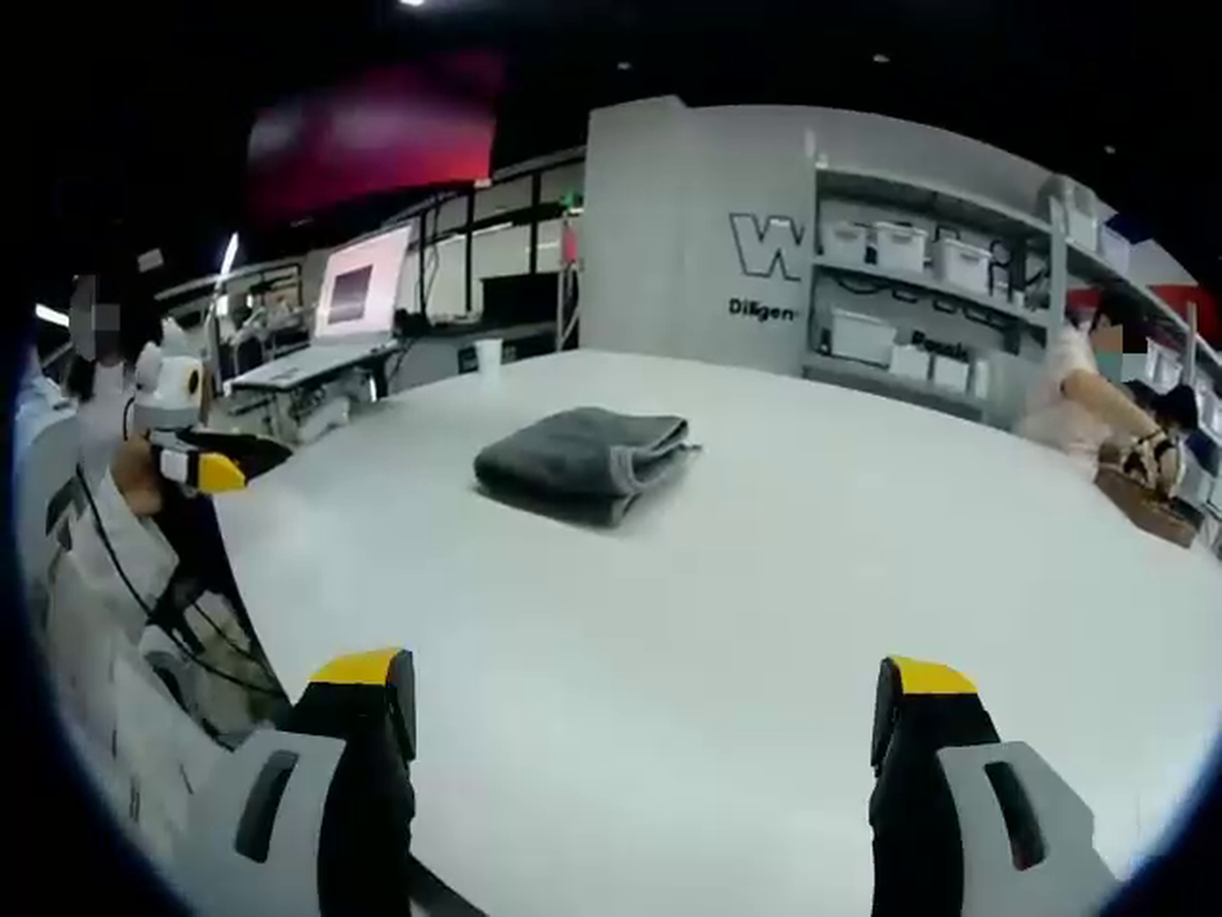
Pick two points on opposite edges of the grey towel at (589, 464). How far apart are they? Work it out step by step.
Physical size ~ 19.3 cm
Endpoints: (481, 452), (673, 474)
Apparent size = sqrt((673 - 481)**2 + (474 - 452)**2) = 193 px
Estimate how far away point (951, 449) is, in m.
0.598
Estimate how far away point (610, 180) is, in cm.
246.7
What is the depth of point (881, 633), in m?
0.227
